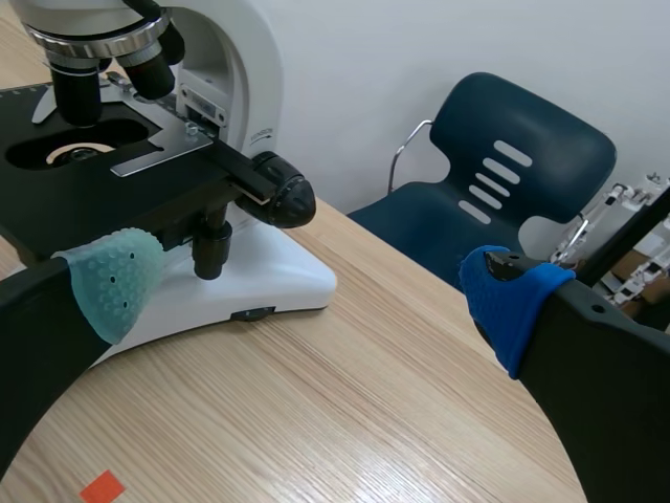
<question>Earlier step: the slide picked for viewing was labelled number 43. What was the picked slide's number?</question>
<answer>Number 43</answer>
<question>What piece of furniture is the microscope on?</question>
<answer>Table</answer>
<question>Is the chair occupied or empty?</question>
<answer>Empty</answer>
<question>what depth is the dark blue chair at (503, 178) at</question>
<answer>About 1132 mm</answer>
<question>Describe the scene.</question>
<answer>A white and black microscope stands on a light wood-grain surface, with a small orange-red square nearby. Behind it, a dark blue chair with slots in its back is next to a pale wall. Two black gripper fingers, one with a teal cover and one with a blue cover, reach in from the sides.</answer>
